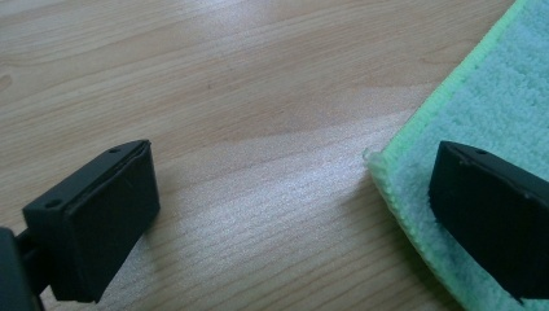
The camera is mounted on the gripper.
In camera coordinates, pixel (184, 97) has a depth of 11 cm.
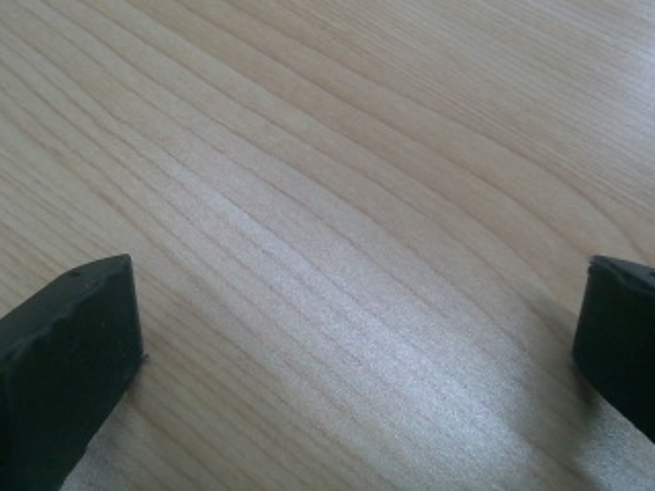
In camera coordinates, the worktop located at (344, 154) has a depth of 12 cm.
